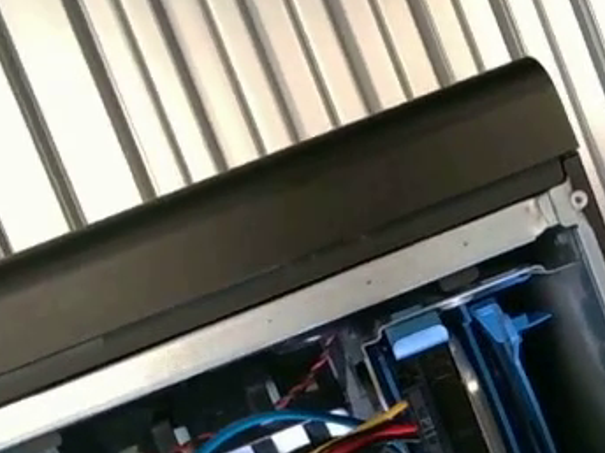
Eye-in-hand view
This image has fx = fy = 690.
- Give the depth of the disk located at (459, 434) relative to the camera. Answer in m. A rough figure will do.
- 0.20 m
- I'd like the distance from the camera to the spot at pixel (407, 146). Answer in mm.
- 187 mm
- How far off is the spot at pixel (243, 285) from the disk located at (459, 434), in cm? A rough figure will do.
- 8 cm
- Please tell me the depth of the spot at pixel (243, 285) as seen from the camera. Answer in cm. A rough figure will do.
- 19 cm
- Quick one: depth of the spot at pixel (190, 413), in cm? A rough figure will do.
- 25 cm
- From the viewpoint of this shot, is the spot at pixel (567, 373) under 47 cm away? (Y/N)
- Y
